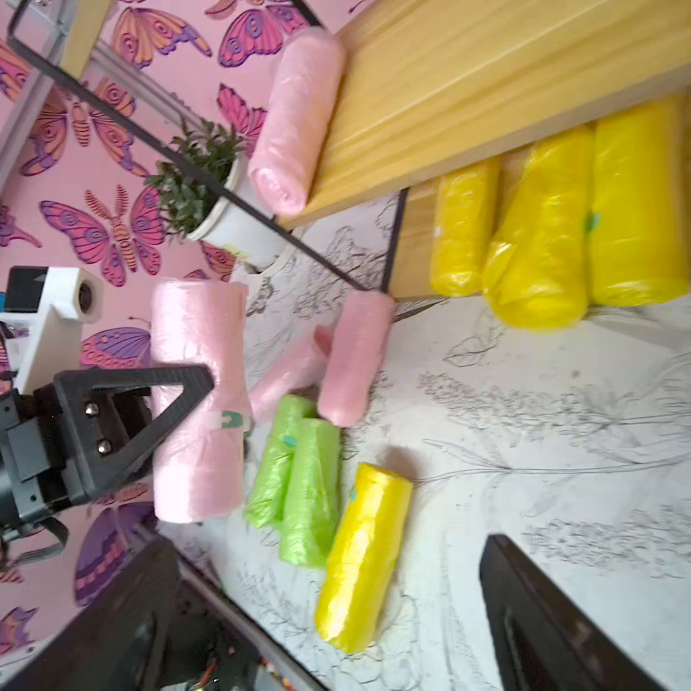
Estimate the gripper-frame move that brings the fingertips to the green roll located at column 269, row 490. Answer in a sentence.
Go 2.6 inches left, 9.8 inches down and 10.0 inches forward.

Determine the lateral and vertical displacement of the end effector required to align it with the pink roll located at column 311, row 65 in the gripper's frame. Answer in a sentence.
Aligning the claw with the pink roll located at column 311, row 65 in the end effector's frame takes 0.6 inches left and 5.2 inches up.

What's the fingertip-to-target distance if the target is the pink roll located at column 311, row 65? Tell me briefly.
12.9 inches from the fingertips.

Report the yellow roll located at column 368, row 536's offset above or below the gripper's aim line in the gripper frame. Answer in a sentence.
Move the gripper 7.9 inches down.

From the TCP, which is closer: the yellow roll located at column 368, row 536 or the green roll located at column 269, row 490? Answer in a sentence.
The answer is the yellow roll.

